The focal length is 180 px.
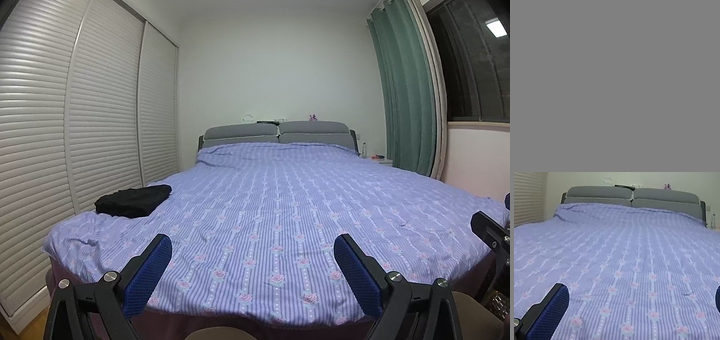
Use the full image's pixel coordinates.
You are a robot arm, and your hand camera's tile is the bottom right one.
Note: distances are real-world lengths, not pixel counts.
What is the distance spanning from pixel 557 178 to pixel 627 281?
2504 millimetres

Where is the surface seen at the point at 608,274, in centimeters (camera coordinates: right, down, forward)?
(-2.5, 5.0, 49.0)

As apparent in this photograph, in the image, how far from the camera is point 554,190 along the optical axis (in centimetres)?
249.2

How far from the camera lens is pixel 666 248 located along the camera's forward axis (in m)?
0.76

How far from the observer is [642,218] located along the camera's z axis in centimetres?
168.9

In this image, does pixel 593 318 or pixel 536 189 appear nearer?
pixel 593 318

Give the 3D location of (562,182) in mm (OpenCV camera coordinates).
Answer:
(-836, -1058, 2450)

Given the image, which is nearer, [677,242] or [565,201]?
[677,242]

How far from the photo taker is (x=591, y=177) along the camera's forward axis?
238.0 cm

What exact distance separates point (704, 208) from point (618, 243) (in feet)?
5.77

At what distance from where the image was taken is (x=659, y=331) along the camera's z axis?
284 millimetres

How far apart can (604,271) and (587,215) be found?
1.29m

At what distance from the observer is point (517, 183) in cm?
181.2

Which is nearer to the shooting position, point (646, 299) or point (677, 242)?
point (646, 299)

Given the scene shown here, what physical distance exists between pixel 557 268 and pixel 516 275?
0.410ft

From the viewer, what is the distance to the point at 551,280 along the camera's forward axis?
434mm

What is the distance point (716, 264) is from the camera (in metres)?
0.58
